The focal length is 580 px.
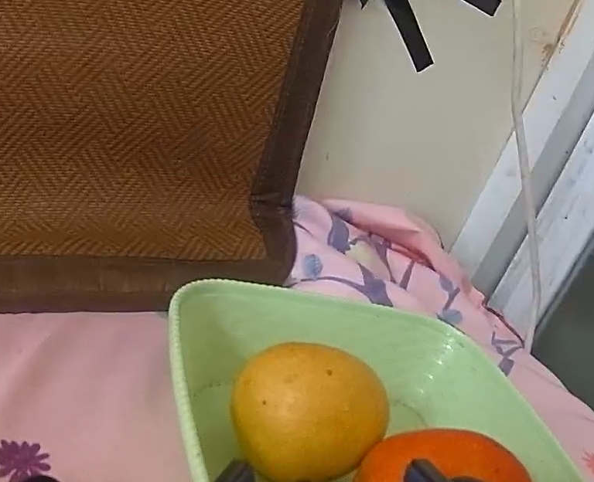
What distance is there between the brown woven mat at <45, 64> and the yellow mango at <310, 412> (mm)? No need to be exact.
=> 257 mm
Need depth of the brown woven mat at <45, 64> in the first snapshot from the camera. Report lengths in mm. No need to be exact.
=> 314 mm
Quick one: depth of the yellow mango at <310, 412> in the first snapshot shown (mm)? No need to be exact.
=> 206 mm
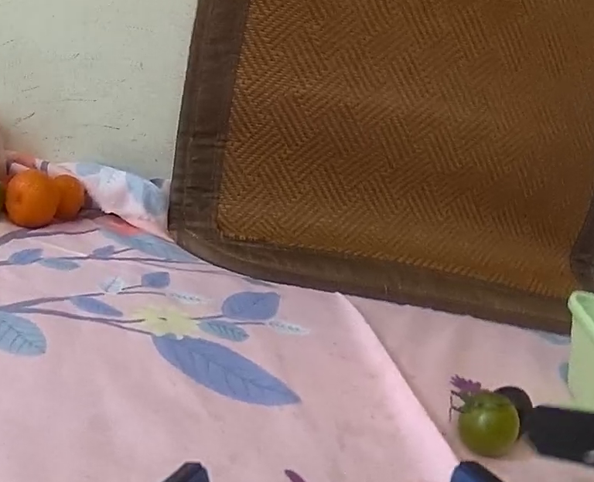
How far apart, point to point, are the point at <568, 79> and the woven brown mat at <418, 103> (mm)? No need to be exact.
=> 138 mm
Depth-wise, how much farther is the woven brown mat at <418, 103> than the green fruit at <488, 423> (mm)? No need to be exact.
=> 204 mm
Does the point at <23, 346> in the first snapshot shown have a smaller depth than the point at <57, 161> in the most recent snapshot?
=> yes
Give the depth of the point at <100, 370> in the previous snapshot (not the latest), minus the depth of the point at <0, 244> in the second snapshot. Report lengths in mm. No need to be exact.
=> -46 mm
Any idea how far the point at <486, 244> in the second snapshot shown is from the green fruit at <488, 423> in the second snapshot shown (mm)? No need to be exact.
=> 276 mm
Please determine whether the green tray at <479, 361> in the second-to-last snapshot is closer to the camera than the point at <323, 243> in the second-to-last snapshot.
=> yes
